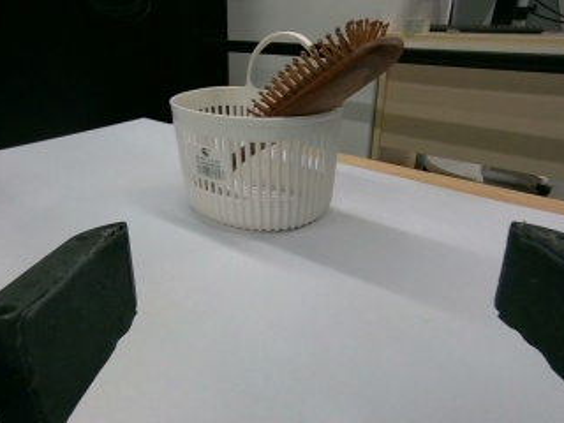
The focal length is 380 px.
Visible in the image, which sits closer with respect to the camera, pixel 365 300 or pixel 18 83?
pixel 365 300

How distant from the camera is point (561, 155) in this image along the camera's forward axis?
123.2 cm

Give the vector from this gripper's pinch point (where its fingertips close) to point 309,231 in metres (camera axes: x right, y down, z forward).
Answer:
(0.016, 0.011, 0.223)

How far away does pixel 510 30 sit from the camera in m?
1.38

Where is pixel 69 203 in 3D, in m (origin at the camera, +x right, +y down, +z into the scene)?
(-0.214, -0.008, 0.382)

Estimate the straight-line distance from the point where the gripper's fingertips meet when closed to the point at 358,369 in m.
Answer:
0.12

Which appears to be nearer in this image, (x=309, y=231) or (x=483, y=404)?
(x=483, y=404)

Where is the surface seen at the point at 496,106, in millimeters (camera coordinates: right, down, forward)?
(716, -351, 1279)

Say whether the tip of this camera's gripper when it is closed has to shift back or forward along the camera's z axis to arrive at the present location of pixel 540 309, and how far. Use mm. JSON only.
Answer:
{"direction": "back", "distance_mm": 35}

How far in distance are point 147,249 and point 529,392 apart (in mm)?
267

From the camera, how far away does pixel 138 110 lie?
1586 millimetres

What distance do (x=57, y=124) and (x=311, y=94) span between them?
1.43m

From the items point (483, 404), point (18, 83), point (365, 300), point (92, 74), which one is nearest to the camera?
point (483, 404)

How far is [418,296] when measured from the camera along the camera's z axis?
25.6 cm

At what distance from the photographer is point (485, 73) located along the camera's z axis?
4.118 feet

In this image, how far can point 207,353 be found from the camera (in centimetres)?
21.2

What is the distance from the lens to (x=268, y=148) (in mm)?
293

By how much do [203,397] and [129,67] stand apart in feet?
5.20

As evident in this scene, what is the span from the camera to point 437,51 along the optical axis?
1.04m

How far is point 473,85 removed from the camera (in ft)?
4.23

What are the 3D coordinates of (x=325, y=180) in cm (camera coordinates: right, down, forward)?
(3.8, -2.7, 33.7)

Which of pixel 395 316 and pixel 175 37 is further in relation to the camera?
pixel 175 37

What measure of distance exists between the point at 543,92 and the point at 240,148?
1271 mm

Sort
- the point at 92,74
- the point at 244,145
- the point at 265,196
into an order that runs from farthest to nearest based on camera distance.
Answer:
1. the point at 92,74
2. the point at 265,196
3. the point at 244,145

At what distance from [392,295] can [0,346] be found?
9.30 inches

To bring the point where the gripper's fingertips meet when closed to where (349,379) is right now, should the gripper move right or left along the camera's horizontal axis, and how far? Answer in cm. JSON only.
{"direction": "right", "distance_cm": 2.7}

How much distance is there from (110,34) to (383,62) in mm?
1486
